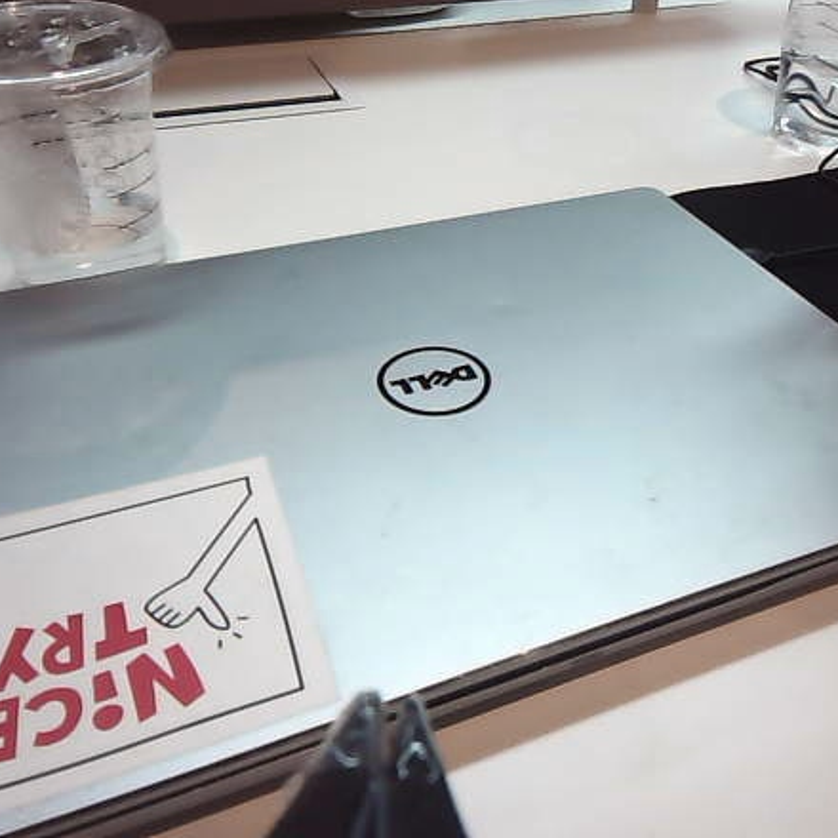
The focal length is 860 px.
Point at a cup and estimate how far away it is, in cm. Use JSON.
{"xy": [35, 84], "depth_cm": 29.7}
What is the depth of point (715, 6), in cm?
79.0
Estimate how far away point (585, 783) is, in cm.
21.2
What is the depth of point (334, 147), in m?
0.515
